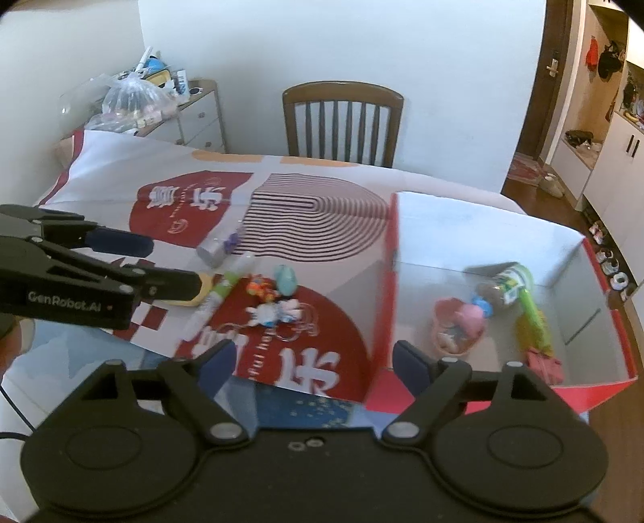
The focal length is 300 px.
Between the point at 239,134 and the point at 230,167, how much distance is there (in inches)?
31.35

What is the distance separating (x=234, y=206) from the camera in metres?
0.48

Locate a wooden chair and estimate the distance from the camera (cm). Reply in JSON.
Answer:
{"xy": [348, 130], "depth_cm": 112.6}

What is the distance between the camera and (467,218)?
0.32 m

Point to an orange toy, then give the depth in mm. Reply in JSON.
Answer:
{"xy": [262, 290], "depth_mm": 342}

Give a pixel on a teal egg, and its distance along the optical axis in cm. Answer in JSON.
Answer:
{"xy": [287, 279], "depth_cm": 34.3}

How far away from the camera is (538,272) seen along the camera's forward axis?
0.34 metres

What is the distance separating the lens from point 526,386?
0.07 metres

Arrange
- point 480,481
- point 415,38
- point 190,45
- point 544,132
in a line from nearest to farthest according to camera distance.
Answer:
point 480,481 < point 415,38 < point 190,45 < point 544,132

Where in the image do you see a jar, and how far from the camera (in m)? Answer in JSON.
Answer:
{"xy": [502, 283], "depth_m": 0.311}

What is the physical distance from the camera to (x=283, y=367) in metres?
0.30

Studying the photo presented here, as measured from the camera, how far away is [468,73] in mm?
830

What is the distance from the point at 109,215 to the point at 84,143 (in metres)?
0.40

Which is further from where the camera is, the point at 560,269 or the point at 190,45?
the point at 190,45

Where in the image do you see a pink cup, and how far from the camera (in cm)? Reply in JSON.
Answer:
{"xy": [455, 326], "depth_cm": 29.8}

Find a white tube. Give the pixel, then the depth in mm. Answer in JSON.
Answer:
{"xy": [213, 302], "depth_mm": 341}

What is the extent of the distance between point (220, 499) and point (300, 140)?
127.3 cm

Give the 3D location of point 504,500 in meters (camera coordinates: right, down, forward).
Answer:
(0.032, 0.038, 0.032)

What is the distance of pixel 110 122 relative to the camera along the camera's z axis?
2.158ft

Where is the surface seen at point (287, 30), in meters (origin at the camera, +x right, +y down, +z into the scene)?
(-0.106, -0.918, 0.845)

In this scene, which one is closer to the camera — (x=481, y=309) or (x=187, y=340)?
(x=481, y=309)

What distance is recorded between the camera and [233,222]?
45.5 cm

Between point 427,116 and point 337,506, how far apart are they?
4.148 feet
